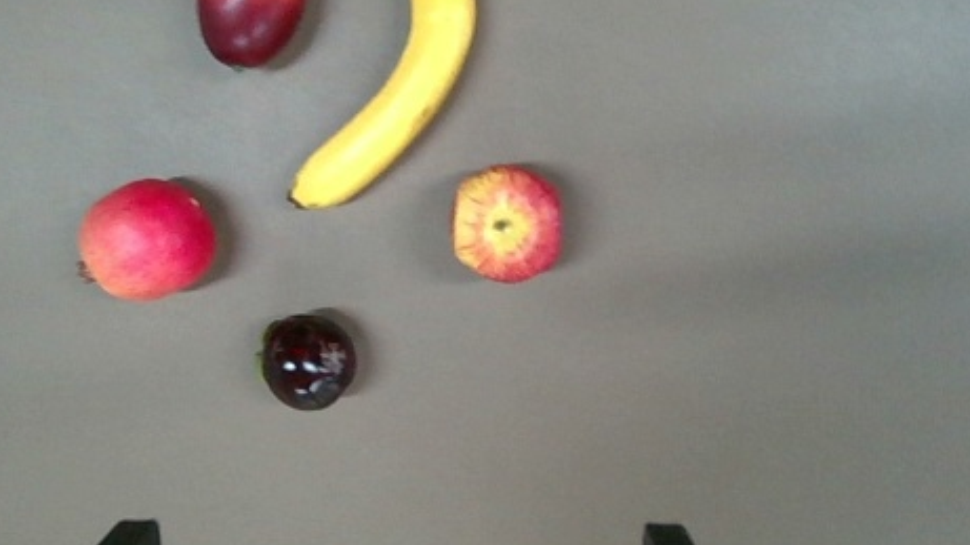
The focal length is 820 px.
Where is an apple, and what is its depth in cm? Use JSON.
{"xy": [510, 207], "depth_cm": 46.8}
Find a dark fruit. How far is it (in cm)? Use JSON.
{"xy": [308, 358], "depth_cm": 50.3}
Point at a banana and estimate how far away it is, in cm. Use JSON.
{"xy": [377, 133], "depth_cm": 49.1}
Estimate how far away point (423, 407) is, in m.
0.554
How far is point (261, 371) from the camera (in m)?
0.517
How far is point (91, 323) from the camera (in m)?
0.563
